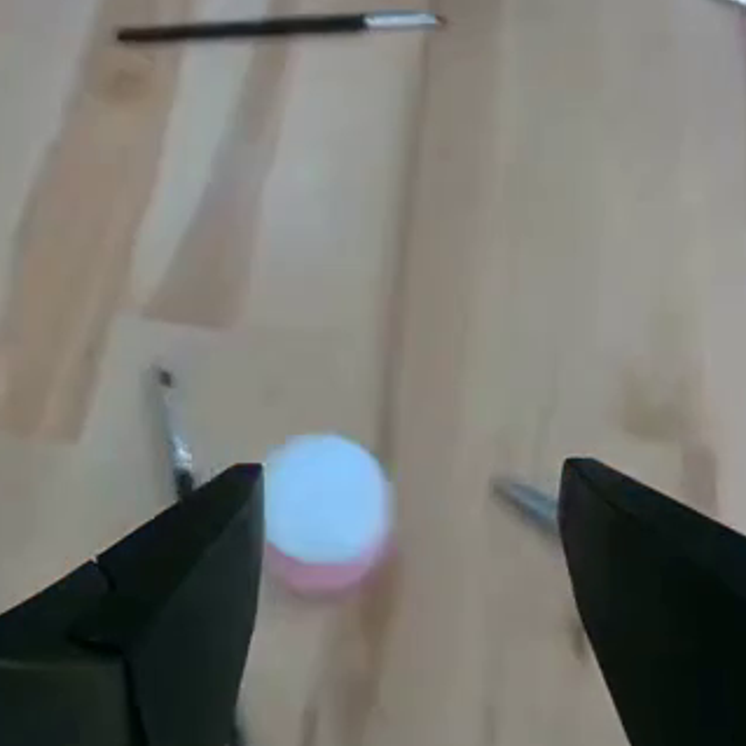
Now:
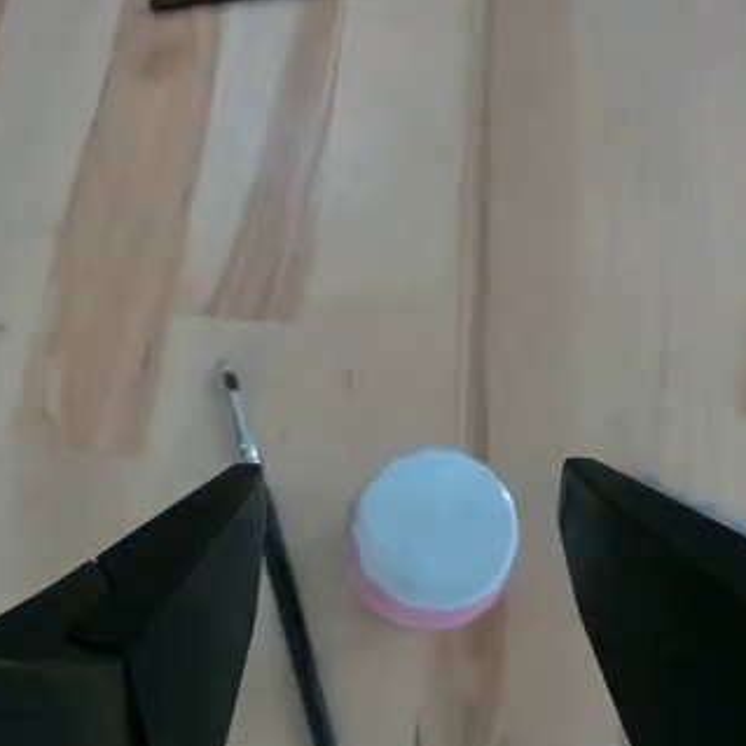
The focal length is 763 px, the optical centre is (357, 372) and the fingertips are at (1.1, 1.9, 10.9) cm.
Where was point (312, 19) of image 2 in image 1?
[264, 61]
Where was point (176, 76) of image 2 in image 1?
[137, 100]
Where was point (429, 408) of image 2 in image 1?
[339, 410]
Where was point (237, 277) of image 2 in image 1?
[178, 285]
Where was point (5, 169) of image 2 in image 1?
out of view
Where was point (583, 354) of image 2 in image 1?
[479, 372]
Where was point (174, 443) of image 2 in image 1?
[109, 433]
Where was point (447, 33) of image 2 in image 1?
[385, 83]
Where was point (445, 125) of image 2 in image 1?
[376, 164]
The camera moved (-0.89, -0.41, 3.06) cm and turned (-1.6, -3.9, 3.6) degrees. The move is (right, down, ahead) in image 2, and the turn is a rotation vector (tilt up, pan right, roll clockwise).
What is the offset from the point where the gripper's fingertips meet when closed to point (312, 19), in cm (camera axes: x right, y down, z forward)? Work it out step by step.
Match in image 1: (264, 61)
Lens distortion: small
With the camera's turn undone = (264, 61) rotated by (1.6, 3.9, -3.6) degrees = (295, 43)
Parallax in y = 43 - 19 = 24 px
Pixels from centre = 43 - 372 = -329 px
Depth = (focal length * move down - pixels from centre * move ahead) / parallax = (763 * (-0.41) - (-329) * 3.06) / 24 = (-312.83 - (-1006.74)) / 24 = 693.91 / 24 = 28.9 cm
Right of the camera = (x - centre x) * depth / focal length = (312 - 357) * 28.9 / 763 = -1.7 cm
Down from the camera = (y - centre y) * depth / focal length = (19 - 372) * 28.9 / 763 = -13.4 cm
Offset = (right, down, depth) - fingertips = (-1.7, -13.4, 28.9) - (1.1, 1.9, 10.9) = (-2.8, -15.3, 18.0) cm
Between the fingers? no
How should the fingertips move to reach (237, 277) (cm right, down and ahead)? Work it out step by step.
Match in image 1: (178, 285)
Lens distortion: small
With the camera's turn undone = (178, 285) rotated by (1.6, 3.9, -3.6) degrees = (226, 274)
Parallax in x = 226 - 237 = -11 px
Pixels from centre = 226 - 357 = -131 px
Depth = (focal length * move right - pixels from centre * move ahead) / parallax = (763 * (-0.89) - (-131) * 3.06) / (-11) = (-679.07 - (-400.86)) / (-11) = -278.21 / (-11) = 25.3 cm
Right of the camera = (x - centre x) * depth / focal length = (237 - 357) * 25.3 / 763 = -4.0 cm
Down from the camera = (y - centre y) * depth / focal length = (277 - 372) * 25.3 / 763 = -3.2 cm
Offset = (right, down, depth) - fingertips = (-4.0, -3.2, 25.3) - (1.1, 1.9, 10.9) = (-5.1, -5.1, 14.4) cm
Between the fingers? no
